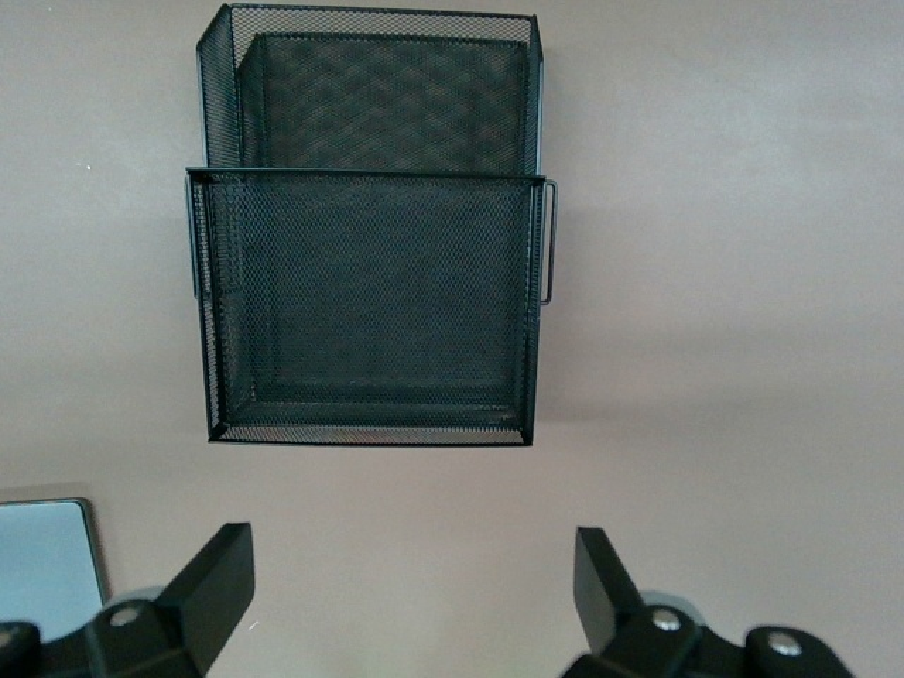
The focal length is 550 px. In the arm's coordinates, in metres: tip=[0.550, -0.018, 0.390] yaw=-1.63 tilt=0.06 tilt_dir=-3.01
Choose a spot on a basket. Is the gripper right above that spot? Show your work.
Basket: pixel (369, 198)
Where the gripper would land: (435, 345)
Error right in the image ≈ -0.045 m
Error up in the image ≈ 0.124 m
Image right, in the arm's axes = (cos(yaw), sin(yaw)) = (cos(-1.63), sin(-1.63)) = (-0.059, -0.998)
Image up, in the arm's axes = (-sin(yaw), cos(yaw)) = (0.998, -0.059)
Move = error right · image right + error up · image up = -0.045 · (-0.059, -0.998) + 0.124 · (0.998, -0.059) = (0.126, 0.038) m
New position = tip + move = (0.550, -0.018) + (0.126, 0.038) = (0.676, 0.020) m
Length of the move = √(0.126² + 0.038²) = 0.132 m
Lined up (within 0.02 m)? 0.132 ≥ 0.02, so no
